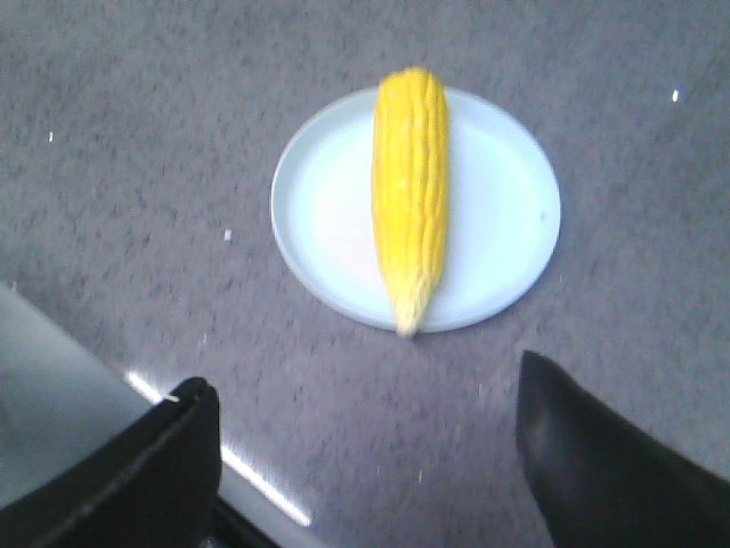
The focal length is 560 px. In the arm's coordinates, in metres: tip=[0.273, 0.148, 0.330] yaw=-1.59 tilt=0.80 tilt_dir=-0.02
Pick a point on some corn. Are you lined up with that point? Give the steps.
Corn: pixel (408, 199)
Where the gripper would land if it went straight down: (374, 486)
Error right in the image: about 0.023 m
Error up in the image: about 0.150 m
Image right, in the arm's axes = (cos(yaw), sin(yaw)) = (cos(-1.59), sin(-1.59)) = (-0.019, -1.000)
Image up, in the arm's axes = (-sin(yaw), cos(yaw)) = (1.000, -0.019)
Move = error right * image right + error up * image up = 0.023 * (-0.019, -1.000) + 0.150 * (1.000, -0.019) = (0.150, -0.026) m
Target = tip + move = (0.273, 0.148) + (0.150, -0.026) = (0.423, 0.122) m
Distance to move = sqrt(0.150^2 + (-0.026)^2) = 0.152 m
Lined up (within 0.02 m)? 0.152 >= 0.02, so no
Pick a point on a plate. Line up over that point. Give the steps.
Plate: pixel (503, 185)
Where the gripper would land if it went straight down: (374, 486)
Error right in the image: about 0.092 m
Error up in the image: about 0.188 m
Image right, in the arm's axes = (cos(yaw), sin(yaw)) = (cos(-1.59), sin(-1.59)) = (-0.019, -1.000)
Image up, in the arm's axes = (-sin(yaw), cos(yaw)) = (1.000, -0.019)
Move = error right * image right + error up * image up = 0.092 * (-0.019, -1.000) + 0.188 * (1.000, -0.019) = (0.186, -0.096) m
Target = tip + move = (0.273, 0.148) + (0.186, -0.096) = (0.459, 0.052) m
Distance to move = sqrt(0.186^2 + (-0.096)^2) = 0.209 m
Already lined up (within 0.02 m)? 0.209 >= 0.02, so no
